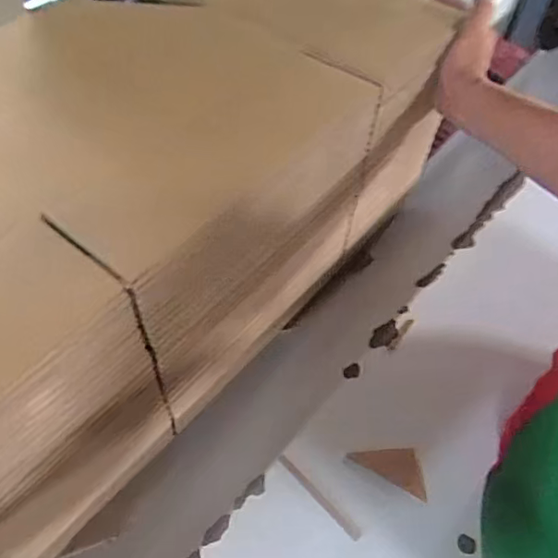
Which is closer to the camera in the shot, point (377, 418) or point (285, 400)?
point (377, 418)

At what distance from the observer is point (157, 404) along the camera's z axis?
0.51 meters

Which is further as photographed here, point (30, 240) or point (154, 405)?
point (154, 405)

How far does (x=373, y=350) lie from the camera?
1.830 feet

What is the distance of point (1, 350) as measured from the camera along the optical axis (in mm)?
331

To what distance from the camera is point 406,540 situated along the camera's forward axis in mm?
448

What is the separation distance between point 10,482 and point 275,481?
0.703 ft

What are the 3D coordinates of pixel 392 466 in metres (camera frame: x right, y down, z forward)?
(0.103, 0.171, 0.486)

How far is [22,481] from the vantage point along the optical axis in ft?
1.29

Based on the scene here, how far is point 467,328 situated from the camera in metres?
0.57

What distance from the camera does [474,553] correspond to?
1.457 ft

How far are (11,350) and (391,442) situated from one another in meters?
0.34

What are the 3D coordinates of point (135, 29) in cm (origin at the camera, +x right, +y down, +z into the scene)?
(-15.2, -26.4, 56.3)

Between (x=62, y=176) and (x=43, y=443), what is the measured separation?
206 millimetres

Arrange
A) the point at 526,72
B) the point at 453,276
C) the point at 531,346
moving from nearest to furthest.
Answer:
the point at 531,346 < the point at 453,276 < the point at 526,72

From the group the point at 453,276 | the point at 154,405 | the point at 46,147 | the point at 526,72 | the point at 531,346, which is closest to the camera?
the point at 46,147

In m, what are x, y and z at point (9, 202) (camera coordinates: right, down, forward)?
(-0.206, -0.058, 0.407)

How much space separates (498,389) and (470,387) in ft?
0.09

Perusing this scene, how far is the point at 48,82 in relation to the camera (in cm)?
50.9

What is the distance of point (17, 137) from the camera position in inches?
17.96

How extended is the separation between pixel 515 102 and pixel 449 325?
0.24 metres

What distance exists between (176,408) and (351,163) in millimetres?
309

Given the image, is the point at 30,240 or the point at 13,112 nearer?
the point at 30,240
